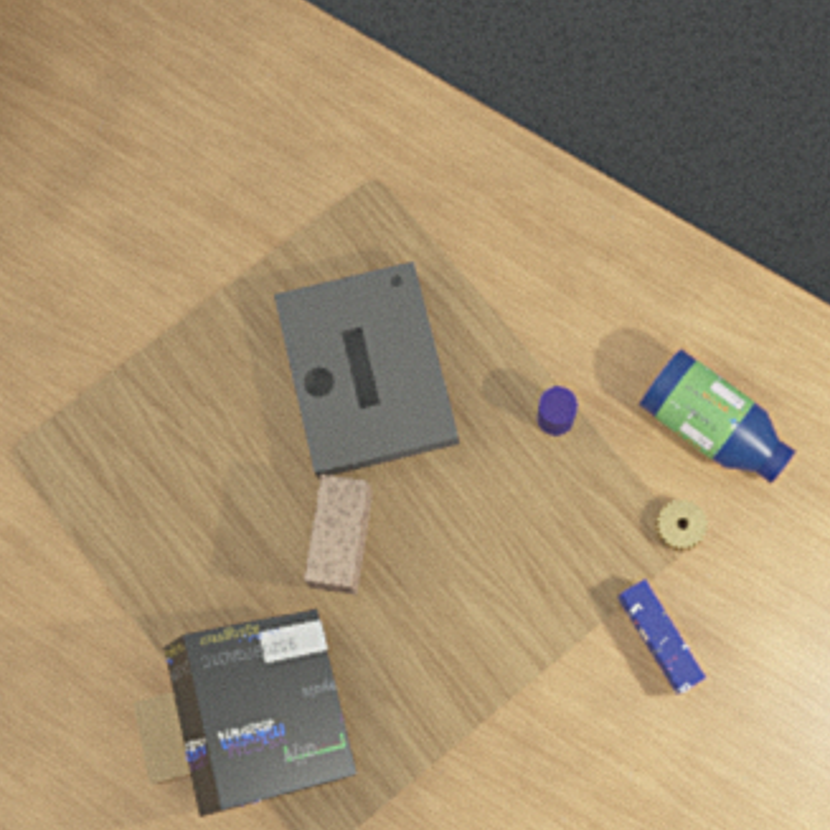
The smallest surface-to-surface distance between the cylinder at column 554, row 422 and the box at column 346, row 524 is 13.0 cm.
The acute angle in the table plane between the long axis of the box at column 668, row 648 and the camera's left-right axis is 60 degrees.
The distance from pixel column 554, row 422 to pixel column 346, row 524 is 16.1 cm.
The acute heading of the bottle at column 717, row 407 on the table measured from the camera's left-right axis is 39 degrees.
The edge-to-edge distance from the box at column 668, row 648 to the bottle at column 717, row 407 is 9.8 cm.
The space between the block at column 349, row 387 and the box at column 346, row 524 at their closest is 0.8 cm.
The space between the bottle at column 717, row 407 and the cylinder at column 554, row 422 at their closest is 4.4 cm.
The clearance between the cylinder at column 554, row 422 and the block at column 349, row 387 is 5.9 cm.
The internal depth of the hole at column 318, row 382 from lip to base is 1.2 cm.
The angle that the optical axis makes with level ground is 76 degrees.
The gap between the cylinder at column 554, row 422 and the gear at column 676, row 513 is 8.7 cm.
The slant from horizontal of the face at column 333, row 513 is 0 degrees.
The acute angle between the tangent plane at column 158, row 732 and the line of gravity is 90 degrees.
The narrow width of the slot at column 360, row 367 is 1.5 cm.
